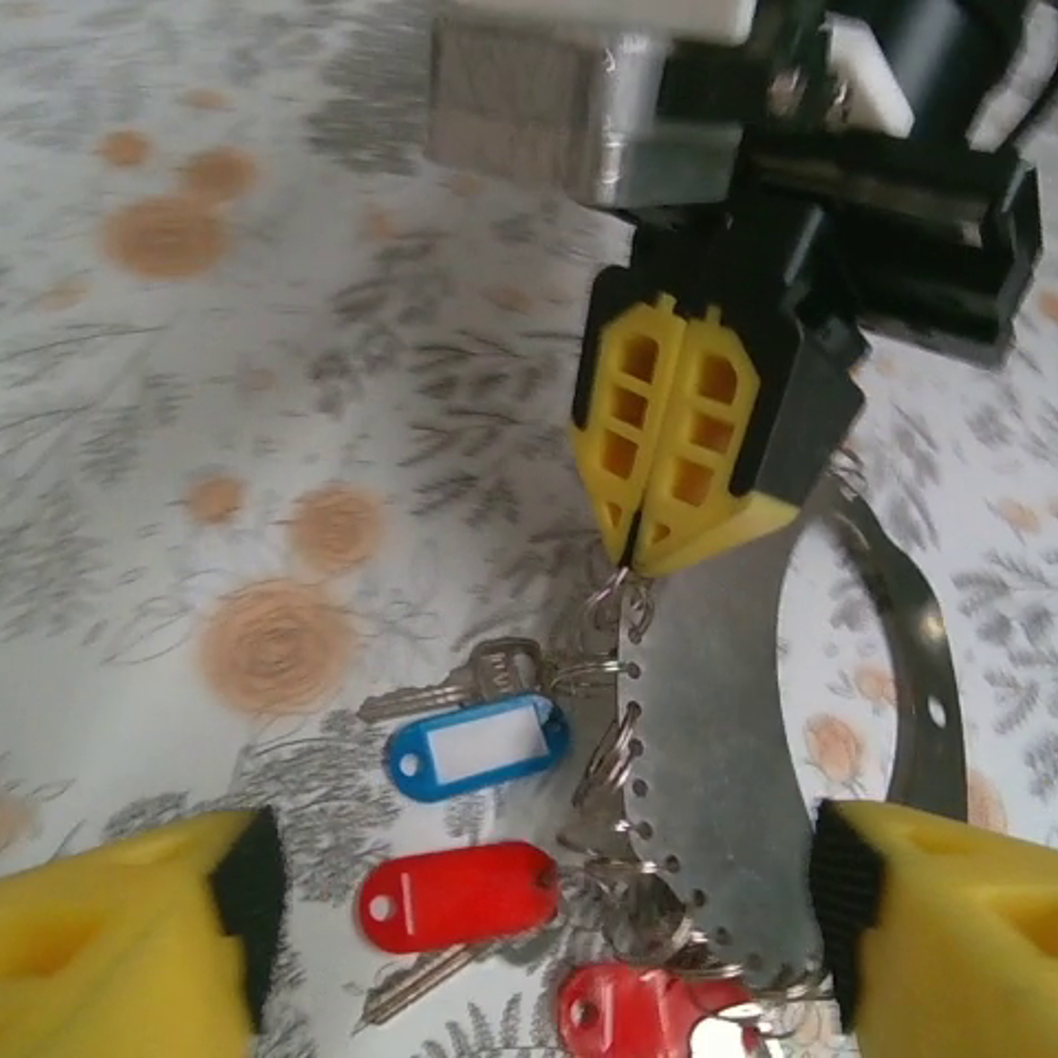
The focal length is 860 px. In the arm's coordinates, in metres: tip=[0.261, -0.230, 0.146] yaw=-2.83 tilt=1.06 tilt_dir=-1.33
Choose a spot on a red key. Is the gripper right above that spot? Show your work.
Red key: at (430, 902)
Where the gripper would land: (472, 991)
Offset right in the image ≈ -0.011 m
Offset up in the image ≈ 0.018 m
Image right, in the arm's axes = (cos(yaw), sin(yaw)) = (cos(-2.83), sin(-2.83)) = (-0.952, -0.307)
Image up, in the arm's axes = (-sin(yaw), cos(yaw)) = (0.307, -0.952)
Move = offset right * image right + offset up * image up = -0.011 * (-0.952, -0.307) + 0.018 * (0.307, -0.952) = (0.016, -0.014) m
New position = tip + move = (0.261, -0.230) + (0.016, -0.014) = (0.277, -0.244) m
Length of the move = sqrt(0.016^2 + (-0.014)^2) = 0.021 m
Lined up (within 0.02 m)? 0.021 >= 0.02, so no
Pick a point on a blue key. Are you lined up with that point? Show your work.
Blue key: at (474, 748)
Where the gripper would land: (472, 991)
Offset right in the image ≈ -0.001 m
Offset up in the image ≈ 0.058 m
Image right, in the arm's axes = (cos(yaw), sin(yaw)) = (cos(-2.83), sin(-2.83)) = (-0.952, -0.307)
Image up, in the arm's axes = (-sin(yaw), cos(yaw)) = (0.307, -0.952)
Move = offset right * image right + offset up * image up = -0.001 * (-0.952, -0.307) + 0.058 * (0.307, -0.952) = (0.019, -0.055) m
New position = tip + move = (0.261, -0.230) + (0.019, -0.055) = (0.280, -0.285) m
Length of the move = sqrt(0.019^2 + (-0.055)^2) = 0.058 m
Lined up (within 0.02 m)? 0.058 >= 0.02, so no
